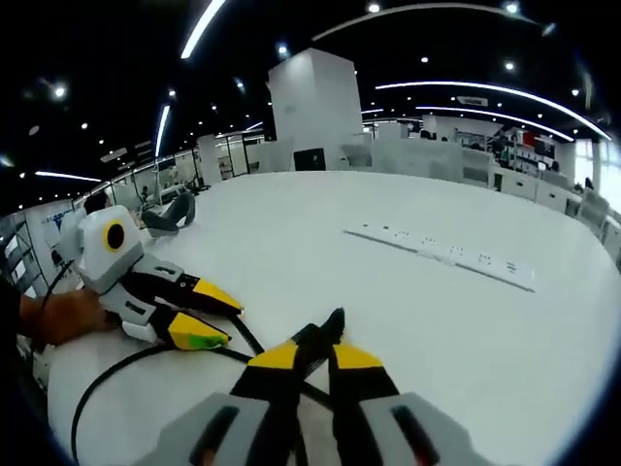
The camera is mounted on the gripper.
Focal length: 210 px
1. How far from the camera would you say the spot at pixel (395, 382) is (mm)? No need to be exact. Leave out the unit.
100
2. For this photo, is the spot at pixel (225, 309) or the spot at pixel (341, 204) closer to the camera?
spot at pixel (225, 309)
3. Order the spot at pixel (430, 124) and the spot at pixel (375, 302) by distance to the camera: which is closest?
spot at pixel (375, 302)
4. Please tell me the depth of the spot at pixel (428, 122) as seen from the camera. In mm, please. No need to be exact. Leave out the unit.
4461
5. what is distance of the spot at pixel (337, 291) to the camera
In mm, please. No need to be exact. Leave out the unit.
190
